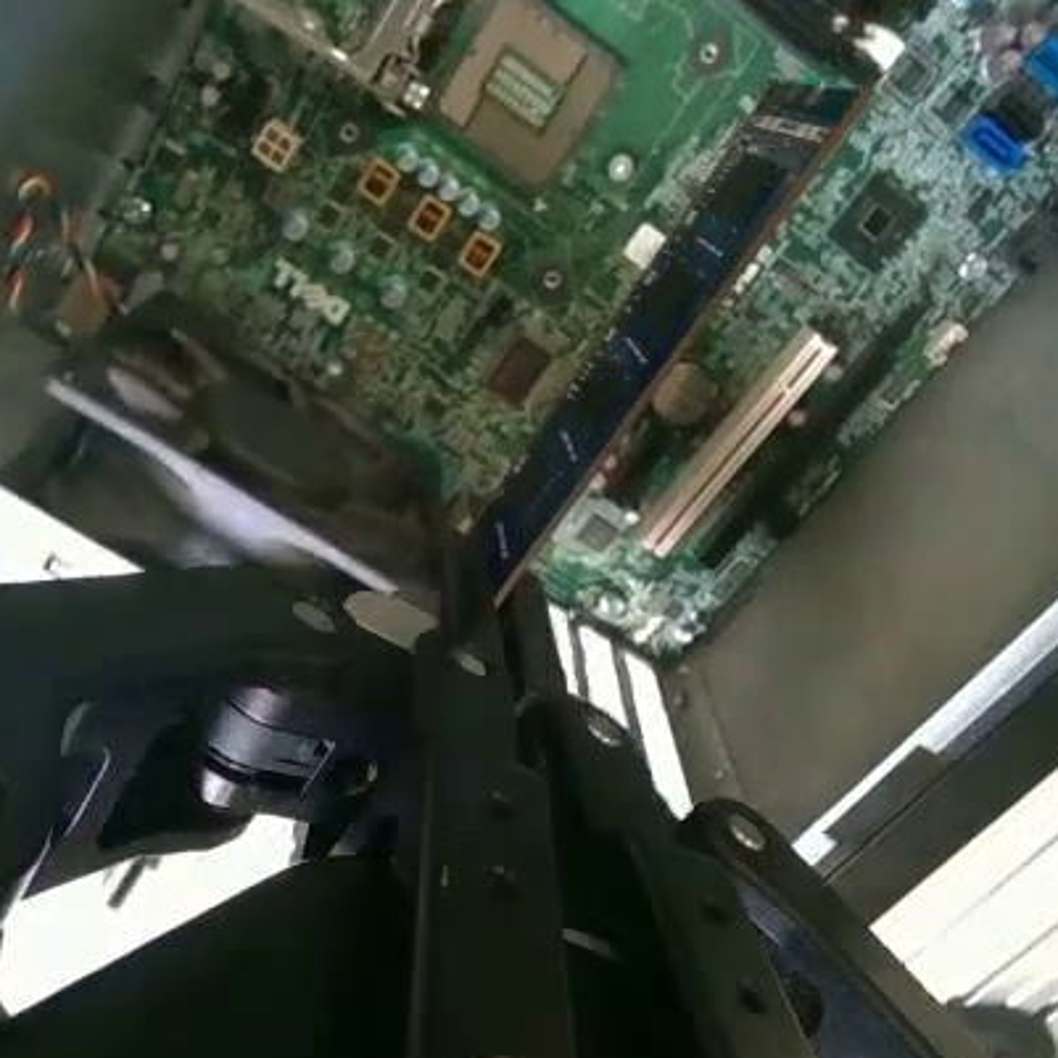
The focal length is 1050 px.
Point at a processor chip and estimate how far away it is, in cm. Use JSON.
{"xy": [531, 80], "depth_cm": 30.0}
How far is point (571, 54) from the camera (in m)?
0.30
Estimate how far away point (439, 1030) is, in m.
0.07
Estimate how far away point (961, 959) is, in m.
0.48
